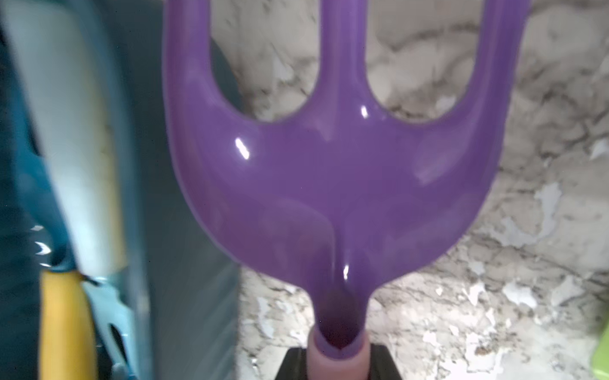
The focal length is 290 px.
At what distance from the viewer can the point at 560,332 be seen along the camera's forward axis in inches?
3.92

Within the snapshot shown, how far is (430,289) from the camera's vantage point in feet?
0.376

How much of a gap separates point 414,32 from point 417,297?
0.095 meters

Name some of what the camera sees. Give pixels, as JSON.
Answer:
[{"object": "rake", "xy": [334, 196]}]

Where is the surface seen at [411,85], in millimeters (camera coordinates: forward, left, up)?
(101, -38, 34)

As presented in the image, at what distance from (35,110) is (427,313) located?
6.42 inches

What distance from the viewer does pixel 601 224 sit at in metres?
0.088

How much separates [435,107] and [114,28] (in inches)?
3.65

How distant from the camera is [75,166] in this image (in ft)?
0.390

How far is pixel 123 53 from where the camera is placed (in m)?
0.066

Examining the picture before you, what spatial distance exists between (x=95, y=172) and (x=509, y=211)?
15.8 cm

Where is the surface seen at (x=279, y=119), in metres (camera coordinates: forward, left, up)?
(0.122, 0.010, 0.027)

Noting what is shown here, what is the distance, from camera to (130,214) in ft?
0.226

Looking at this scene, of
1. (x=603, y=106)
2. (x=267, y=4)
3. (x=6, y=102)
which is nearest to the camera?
(x=603, y=106)

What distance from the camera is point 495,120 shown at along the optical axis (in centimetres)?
9.3

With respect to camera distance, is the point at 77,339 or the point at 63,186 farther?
the point at 77,339

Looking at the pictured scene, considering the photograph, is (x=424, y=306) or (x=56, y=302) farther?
(x=56, y=302)

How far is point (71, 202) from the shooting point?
12.5 centimetres
